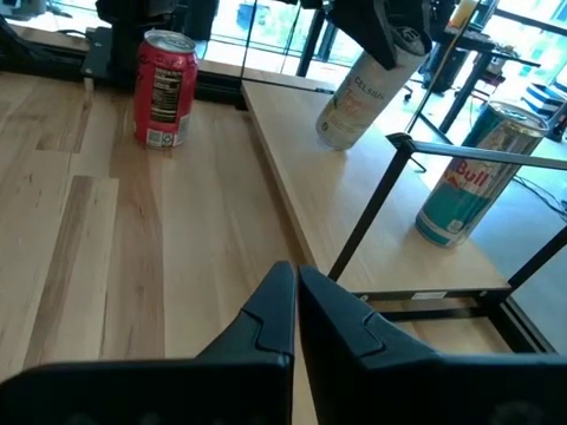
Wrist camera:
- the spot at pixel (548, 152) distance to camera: 3506 mm
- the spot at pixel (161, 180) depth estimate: 414 mm
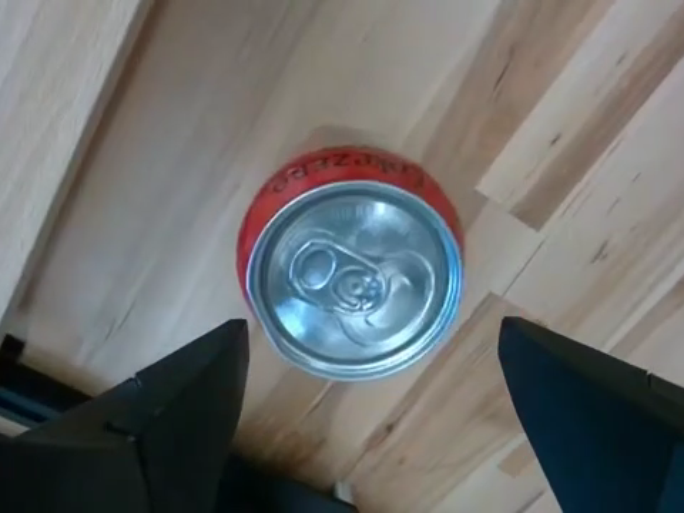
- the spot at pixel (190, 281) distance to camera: 246 mm
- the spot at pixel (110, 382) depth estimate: 266 mm
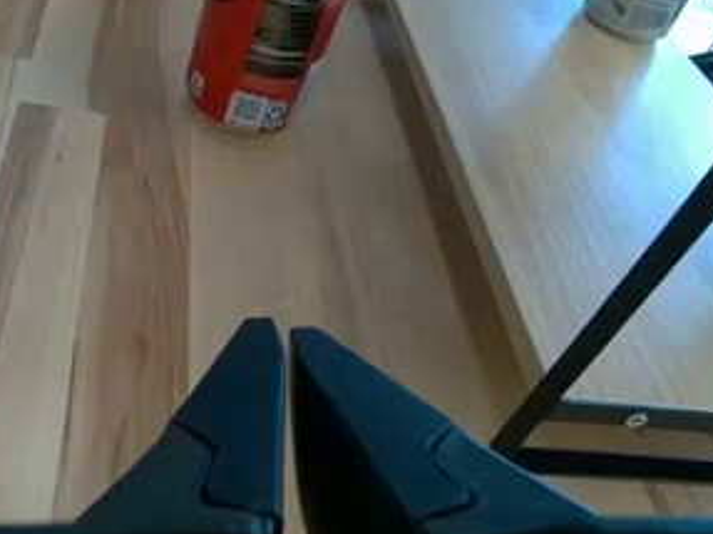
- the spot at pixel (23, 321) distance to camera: 291 mm
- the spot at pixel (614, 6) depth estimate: 525 mm
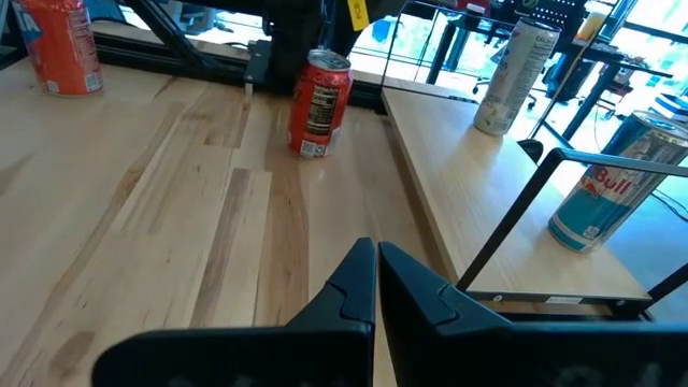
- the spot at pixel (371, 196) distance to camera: 421 mm
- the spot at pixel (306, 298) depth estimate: 293 mm
